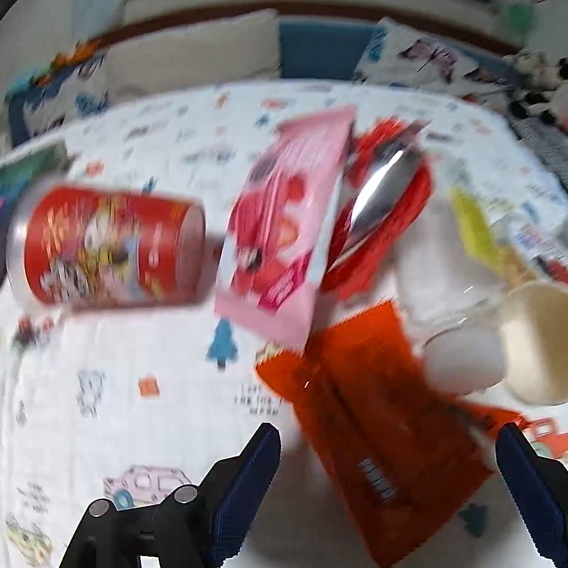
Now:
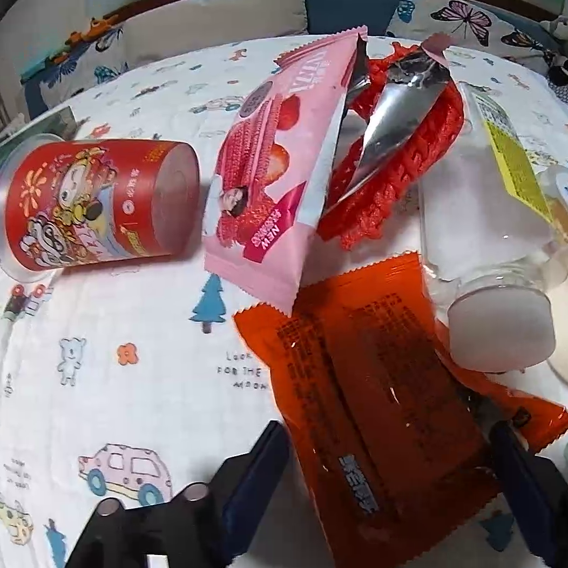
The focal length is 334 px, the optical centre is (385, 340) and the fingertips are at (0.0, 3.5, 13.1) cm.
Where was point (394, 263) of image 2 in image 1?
[379, 310]
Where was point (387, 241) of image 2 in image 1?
[371, 289]
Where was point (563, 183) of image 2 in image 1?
[515, 231]
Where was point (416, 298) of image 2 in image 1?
[398, 337]
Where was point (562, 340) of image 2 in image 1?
[515, 365]
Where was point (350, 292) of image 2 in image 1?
[347, 336]
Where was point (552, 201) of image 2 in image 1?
[505, 248]
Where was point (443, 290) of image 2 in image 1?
[418, 329]
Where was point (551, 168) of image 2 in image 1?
[505, 216]
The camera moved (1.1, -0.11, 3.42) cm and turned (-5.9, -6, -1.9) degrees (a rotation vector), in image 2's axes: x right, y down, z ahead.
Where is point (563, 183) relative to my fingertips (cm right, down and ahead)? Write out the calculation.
Same point in image 1: (515, 231)
Lens distortion: too large to triangulate
Depth ≈ 17.1 cm
Right of the camera ≈ 11.2 cm
Down from the camera ≈ -9.9 cm
Offset = (right, down, depth) − fingertips = (11.2, -9.9, 17.1) − (0.0, 3.5, 13.1) = (11.2, -13.4, 4.0) cm
Is that point where the fingertips would close? no
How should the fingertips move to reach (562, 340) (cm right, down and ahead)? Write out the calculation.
Same point in image 1: (515, 365)
Lens distortion: too large to triangulate
Depth ≈ 14.8 cm
Right of the camera ≈ 8.8 cm
Down from the camera ≈ 0.0 cm
Offset = (right, down, depth) − fingertips = (8.8, 0.0, 14.8) − (0.0, 3.5, 13.1) = (8.8, -3.5, 1.7) cm
Is that point where the fingertips would close? no
